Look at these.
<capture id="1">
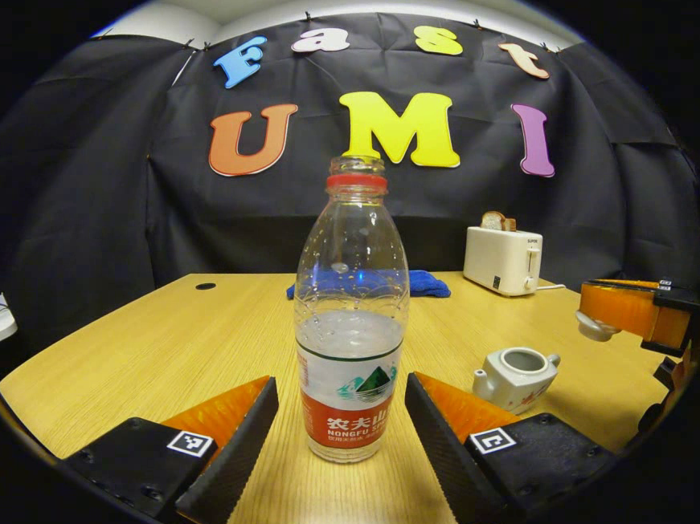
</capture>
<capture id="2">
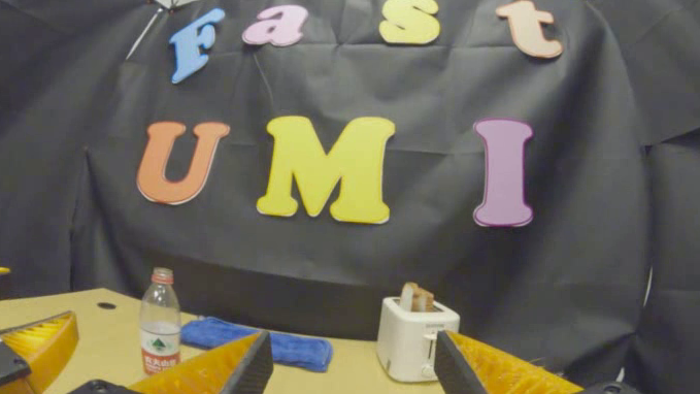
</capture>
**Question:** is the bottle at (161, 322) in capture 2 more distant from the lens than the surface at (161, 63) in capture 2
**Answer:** nope

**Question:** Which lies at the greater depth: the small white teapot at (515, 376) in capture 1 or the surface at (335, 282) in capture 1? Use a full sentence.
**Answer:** Between the small white teapot at (515, 376) in capture 1 and the surface at (335, 282) in capture 1, the object deeper in the scene is the small white teapot at (515, 376) in capture 1.

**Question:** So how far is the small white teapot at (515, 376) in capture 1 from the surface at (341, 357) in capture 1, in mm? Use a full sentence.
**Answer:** The direct distance between the small white teapot at (515, 376) in capture 1 and the surface at (341, 357) in capture 1 works out to 144 millimetres.

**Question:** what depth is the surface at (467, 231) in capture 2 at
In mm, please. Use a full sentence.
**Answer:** Seen from the camera, the surface at (467, 231) in capture 2 lies at a depth of 755 millimetres.

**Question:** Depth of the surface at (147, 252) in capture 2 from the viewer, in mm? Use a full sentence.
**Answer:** Seen from the camera, the surface at (147, 252) in capture 2 lies at a depth of 849 millimetres.

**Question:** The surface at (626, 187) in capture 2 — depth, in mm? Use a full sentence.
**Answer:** The z-distance from the camera to the surface at (626, 187) in capture 2 is 641 millimetres.

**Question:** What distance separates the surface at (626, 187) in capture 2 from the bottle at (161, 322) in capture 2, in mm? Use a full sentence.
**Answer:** From the surface at (626, 187) in capture 2 to the bottle at (161, 322) in capture 2 it is 1043 millimetres.

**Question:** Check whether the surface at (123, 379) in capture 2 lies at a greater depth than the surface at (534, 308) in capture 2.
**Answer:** nope

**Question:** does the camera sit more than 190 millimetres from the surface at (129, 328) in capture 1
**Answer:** yep

